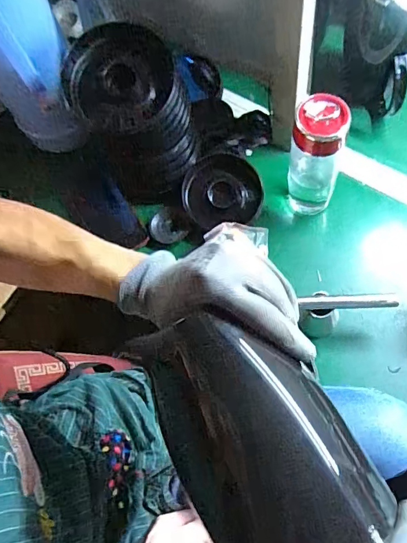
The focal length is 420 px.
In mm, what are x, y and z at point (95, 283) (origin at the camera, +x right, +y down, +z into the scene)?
(-85, 16, 371)

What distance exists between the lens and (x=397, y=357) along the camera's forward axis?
54.9 centimetres

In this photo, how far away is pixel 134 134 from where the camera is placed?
62.8 cm

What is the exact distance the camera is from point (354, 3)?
2.268ft

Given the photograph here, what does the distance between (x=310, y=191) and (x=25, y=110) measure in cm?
44.3

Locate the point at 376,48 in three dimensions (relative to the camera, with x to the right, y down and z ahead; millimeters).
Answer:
(283, -340, 704)

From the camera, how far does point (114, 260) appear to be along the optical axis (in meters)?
0.365

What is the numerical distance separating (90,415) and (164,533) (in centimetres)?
16.9

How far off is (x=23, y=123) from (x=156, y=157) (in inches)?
9.26

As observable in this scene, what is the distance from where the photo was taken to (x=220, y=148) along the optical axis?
692 mm

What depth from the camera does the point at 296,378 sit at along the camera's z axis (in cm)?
28.3

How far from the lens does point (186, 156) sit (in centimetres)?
67.1

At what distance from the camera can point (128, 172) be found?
2.330 ft

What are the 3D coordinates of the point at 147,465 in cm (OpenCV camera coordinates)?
(-5.6, 21.2, 43.2)

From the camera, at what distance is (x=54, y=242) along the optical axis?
379mm
